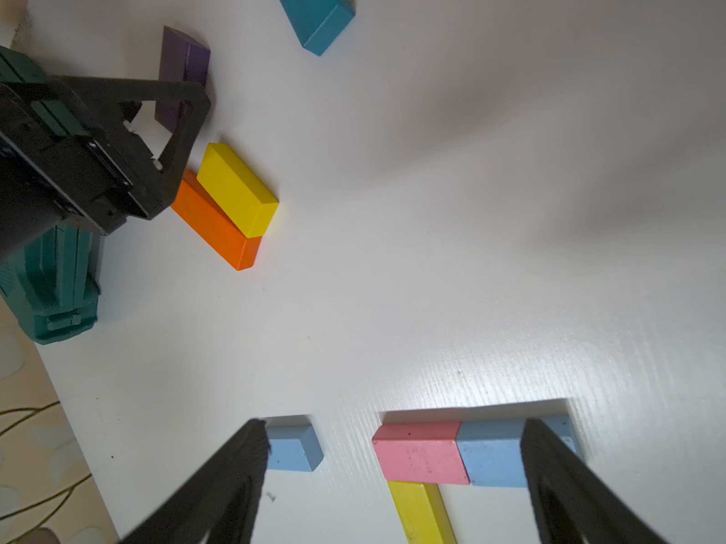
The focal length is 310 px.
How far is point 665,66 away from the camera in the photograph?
0.346ft

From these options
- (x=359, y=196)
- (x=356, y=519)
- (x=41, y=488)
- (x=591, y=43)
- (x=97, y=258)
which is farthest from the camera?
(x=41, y=488)

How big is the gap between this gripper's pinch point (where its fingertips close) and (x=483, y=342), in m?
0.09

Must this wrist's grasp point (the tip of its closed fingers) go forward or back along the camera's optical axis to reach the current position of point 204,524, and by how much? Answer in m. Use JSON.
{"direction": "back", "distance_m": 0.025}

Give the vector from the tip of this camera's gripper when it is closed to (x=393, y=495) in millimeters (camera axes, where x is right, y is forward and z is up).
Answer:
(12, 108, -89)

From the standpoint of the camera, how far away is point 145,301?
1.063ft

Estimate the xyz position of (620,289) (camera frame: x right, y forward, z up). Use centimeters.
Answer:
(11.5, 12.7, -0.7)

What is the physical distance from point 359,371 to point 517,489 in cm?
11.3

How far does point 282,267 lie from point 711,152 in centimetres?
22.6

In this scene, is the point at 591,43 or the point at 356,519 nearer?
the point at 591,43

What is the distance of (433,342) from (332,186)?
0.11 metres

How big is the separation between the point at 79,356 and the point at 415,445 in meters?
0.48

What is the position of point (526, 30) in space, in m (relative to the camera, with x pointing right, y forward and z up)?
(0.071, 0.125, 0.097)

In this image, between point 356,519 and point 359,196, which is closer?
point 359,196

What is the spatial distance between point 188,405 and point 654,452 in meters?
0.37

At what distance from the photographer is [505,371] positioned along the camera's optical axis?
16.0cm

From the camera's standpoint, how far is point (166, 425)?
1.181ft

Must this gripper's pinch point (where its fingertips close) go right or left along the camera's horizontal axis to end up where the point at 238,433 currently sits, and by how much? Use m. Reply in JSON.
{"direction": "left", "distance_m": 0.043}

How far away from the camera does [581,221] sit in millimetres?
129

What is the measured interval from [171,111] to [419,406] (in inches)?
10.01

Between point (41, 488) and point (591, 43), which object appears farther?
point (41, 488)

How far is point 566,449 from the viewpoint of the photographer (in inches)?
2.99

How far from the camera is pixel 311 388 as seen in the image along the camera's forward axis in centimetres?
23.5

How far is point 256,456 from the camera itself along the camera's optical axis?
9.4 centimetres

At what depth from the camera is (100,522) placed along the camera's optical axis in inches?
23.41

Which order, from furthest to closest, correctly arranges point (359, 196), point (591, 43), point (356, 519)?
point (356, 519) → point (359, 196) → point (591, 43)

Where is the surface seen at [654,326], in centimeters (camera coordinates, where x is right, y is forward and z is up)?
(12.8, 12.3, -2.2)
